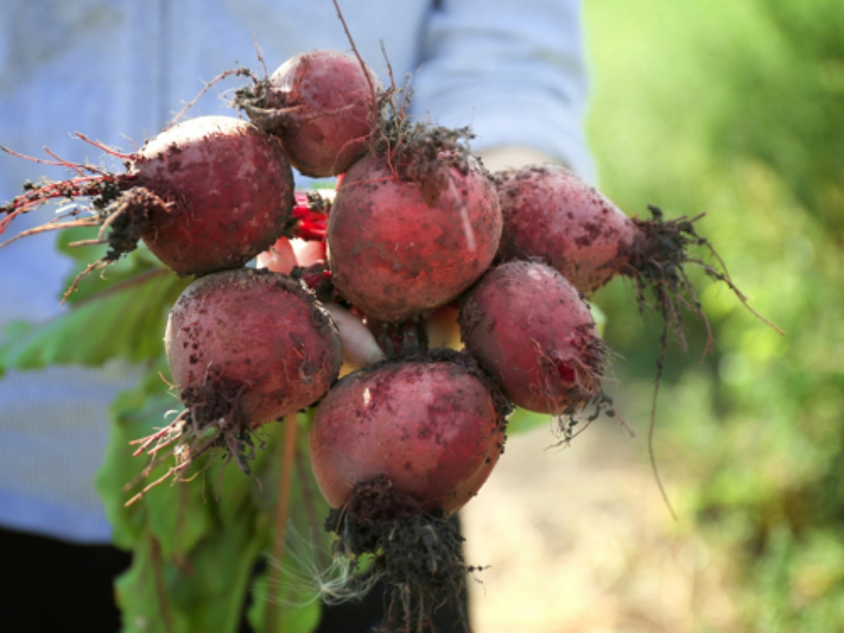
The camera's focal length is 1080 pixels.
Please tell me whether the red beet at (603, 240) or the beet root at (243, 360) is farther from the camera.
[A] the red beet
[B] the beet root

[A] the red beet

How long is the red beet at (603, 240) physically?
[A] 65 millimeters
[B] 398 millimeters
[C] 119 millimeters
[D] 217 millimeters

[C] 119 millimeters

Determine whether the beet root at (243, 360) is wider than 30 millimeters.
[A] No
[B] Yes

[B] Yes

